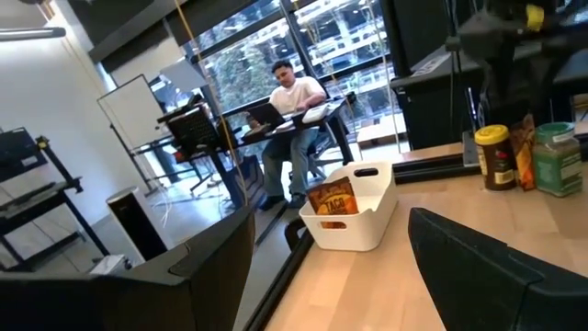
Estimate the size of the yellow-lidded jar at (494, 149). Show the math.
Real span ~ 11.4 cm
Opposite edges: (490, 125), (501, 189)
Apparent span = sqrt((501 - 490)**2 + (189 - 125)**2) = 65 px
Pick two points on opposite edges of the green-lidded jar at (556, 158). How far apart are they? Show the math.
Real span ~ 11.2 cm
Opposite edges: (555, 122), (559, 196)
Apparent span = sqrt((559 - 555)**2 + (196 - 122)**2) = 74 px
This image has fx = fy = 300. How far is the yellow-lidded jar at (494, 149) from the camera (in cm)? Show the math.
Distance from the camera = focal length * real span / apparent span = 300 * 11.4 / 65 = 52.6 cm
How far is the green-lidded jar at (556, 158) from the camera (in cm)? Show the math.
Distance from the camera = focal length * real span / apparent span = 300 * 11.2 / 74 = 45.4 cm
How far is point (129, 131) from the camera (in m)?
3.812
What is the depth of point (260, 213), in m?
2.913
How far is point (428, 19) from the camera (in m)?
1.142
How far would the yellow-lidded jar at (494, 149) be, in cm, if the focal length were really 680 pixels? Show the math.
Distance from the camera = focal length * real span / apparent span = 680 * 11.4 / 65 = 119.3 cm
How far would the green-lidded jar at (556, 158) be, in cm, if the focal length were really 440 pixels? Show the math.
Distance from the camera = focal length * real span / apparent span = 440 * 11.2 / 74 = 66.6 cm
